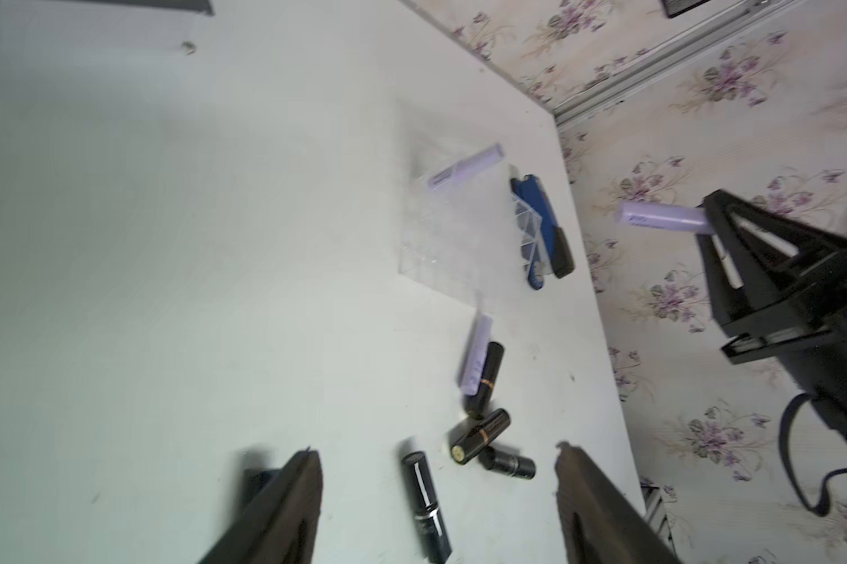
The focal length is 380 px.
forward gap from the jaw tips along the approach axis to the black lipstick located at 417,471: 127 mm
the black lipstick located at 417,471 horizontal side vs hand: Left
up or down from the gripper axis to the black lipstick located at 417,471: Down
